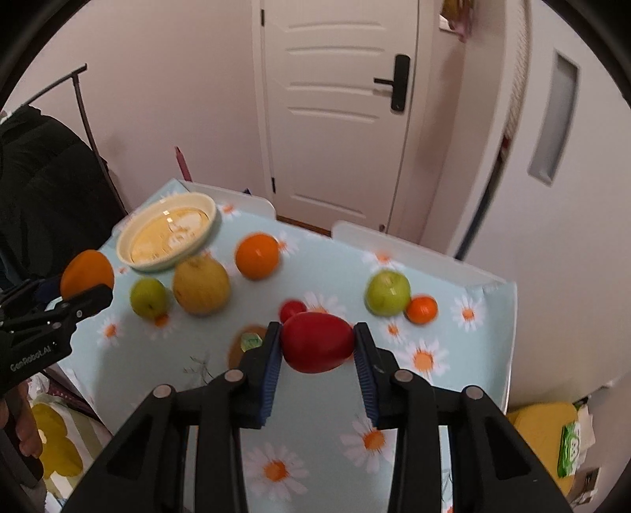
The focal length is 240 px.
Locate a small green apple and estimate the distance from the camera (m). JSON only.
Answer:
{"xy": [148, 298], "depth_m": 0.242}

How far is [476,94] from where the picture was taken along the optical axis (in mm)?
295

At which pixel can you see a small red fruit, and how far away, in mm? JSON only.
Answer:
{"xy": [317, 341], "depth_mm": 103}

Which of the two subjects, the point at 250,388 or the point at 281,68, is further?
the point at 281,68

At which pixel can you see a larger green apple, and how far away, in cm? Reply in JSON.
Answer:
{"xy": [388, 293], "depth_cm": 24.9}

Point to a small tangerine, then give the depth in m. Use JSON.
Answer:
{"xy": [422, 310], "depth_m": 0.252}

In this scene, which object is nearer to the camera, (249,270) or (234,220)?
(249,270)

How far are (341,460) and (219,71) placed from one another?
1321 millimetres

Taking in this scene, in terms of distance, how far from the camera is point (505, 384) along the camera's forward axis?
0.168 m

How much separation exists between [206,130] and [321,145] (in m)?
0.583

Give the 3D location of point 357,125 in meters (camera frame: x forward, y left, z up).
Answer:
(0.985, -0.195, 0.675)

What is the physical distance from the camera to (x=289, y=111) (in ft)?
3.521

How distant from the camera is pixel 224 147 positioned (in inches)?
41.44

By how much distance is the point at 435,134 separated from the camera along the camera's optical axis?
0.842m

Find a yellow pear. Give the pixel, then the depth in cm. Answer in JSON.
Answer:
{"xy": [200, 285], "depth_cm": 24.4}

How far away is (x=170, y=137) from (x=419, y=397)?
1.095 meters

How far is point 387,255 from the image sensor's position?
333 mm

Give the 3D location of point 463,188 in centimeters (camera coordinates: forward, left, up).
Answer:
(34.4, -25.3, 13.7)

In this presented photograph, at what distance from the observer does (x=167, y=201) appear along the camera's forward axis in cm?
41.4

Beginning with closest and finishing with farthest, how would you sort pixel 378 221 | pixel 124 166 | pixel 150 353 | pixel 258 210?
1. pixel 150 353
2. pixel 258 210
3. pixel 124 166
4. pixel 378 221

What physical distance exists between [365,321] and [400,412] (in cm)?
21.6

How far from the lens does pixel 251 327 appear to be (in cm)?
23.1
